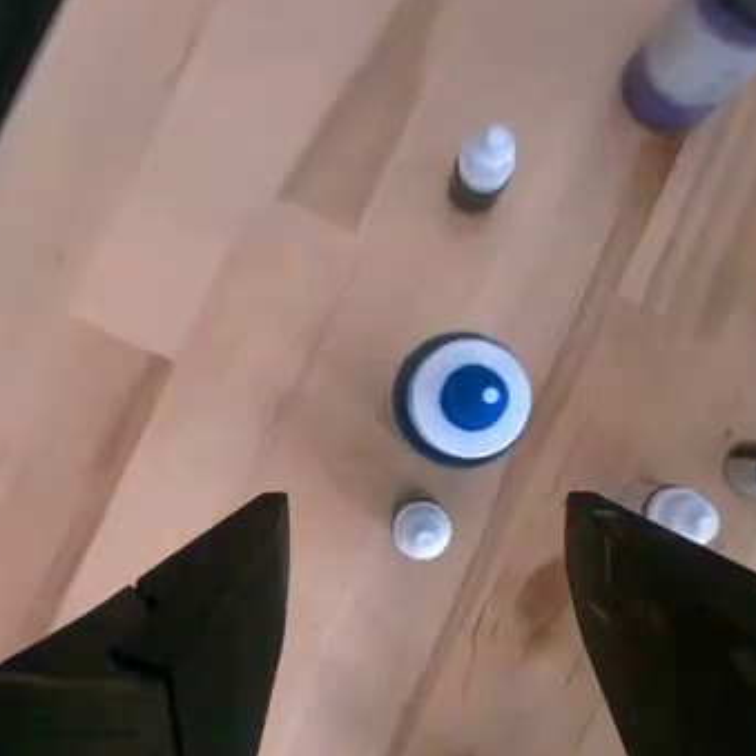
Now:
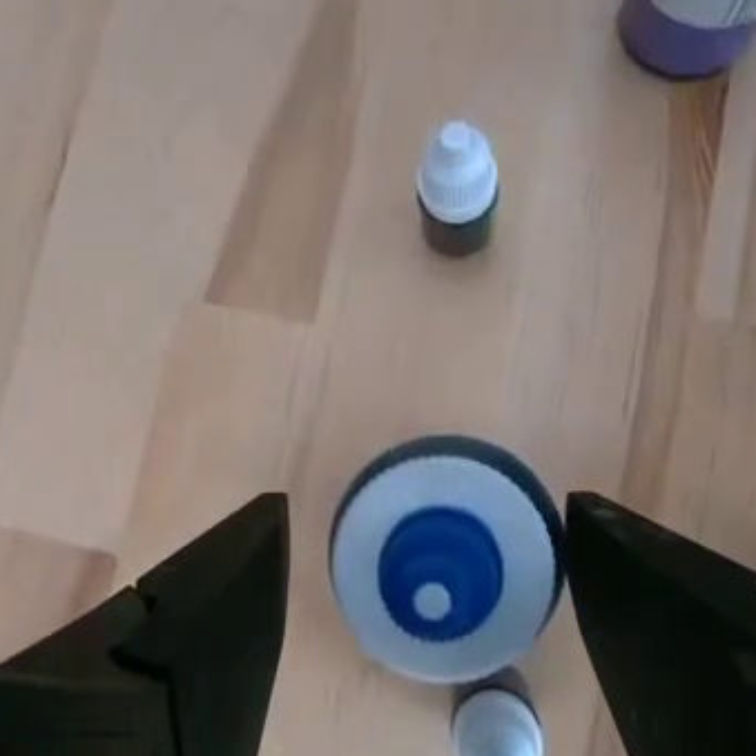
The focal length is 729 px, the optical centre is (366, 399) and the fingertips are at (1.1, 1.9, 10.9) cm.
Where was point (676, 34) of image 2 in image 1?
[659, 98]
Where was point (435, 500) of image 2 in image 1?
[476, 361]
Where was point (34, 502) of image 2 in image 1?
[117, 311]
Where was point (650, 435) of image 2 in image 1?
[565, 369]
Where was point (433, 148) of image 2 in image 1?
[480, 139]
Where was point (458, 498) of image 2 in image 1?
[487, 362]
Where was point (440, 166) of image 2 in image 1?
[481, 151]
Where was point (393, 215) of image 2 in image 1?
[426, 167]
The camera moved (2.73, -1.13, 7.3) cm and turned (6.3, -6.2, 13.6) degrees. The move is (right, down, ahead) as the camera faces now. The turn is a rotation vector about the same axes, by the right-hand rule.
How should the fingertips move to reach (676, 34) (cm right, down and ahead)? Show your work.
In image 1: (659, 98)
Lens distortion: small
Without the rotation = (659, 98) rotated by (-6.3, 6.2, -13.6) degrees = (668, 108)
Shift in y = 108 − 34 = 74 px
Pixels from centre = 108 − 399 = -291 px
Depth = (focal length × move down − pixels from centre × move ahead) / shift = (729 × (-1.13) − (-291) × 7.3) / 74 = (-823.77 − (-2124.3)) / 74 = 1300.53 / 74 = 17.6 cm
Right of the camera = (x − centre x) × depth / focal length = (676 − 366) × 17.6 / 729 = 7.5 cm
Down from the camera = (y − centre y) × depth / focal length = (34 − 399) × 17.6 / 729 = -8.8 cm
From the fingertips = (right, down, depth) − fingertips = (7.5, -8.8, 17.6) − (1.1, 1.9, 10.9) = (6.4, -10.7, 6.7) cm
Would closing now pinch that exact spot? no
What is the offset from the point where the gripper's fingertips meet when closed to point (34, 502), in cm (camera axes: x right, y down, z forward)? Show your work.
In image 1: (117, 311)
Lens distortion: small
Without the rotation = (117, 311) rotated by (-6.3, 6.2, -13.6) degrees = (198, 442)
Shift in x = 198 − 34 = 164 px
Pixels from centre = 198 − 366 = -168 px
Depth = (focal length × move right − pixels from centre × move ahead) / shift = (729 × 2.73 − (-168) × 7.3) / 164 = (1990.17 − (-1226.4)) / 164 = 3216.57 / 164 = 19.6 cm
Right of the camera = (x − centre x) × depth / focal length = (34 − 366) × 19.6 / 729 = -8.9 cm
Down from the camera = (y − centre y) × depth / focal length = (502 − 399) × 19.6 / 729 = 2.8 cm
From the fingertips = (right, down, depth) − fingertips = (-8.9, 2.8, 19.6) − (1.1, 1.9, 10.9) = (-10.0, 0.9, 8.7) cm
Would closing now pinch that exact spot? no
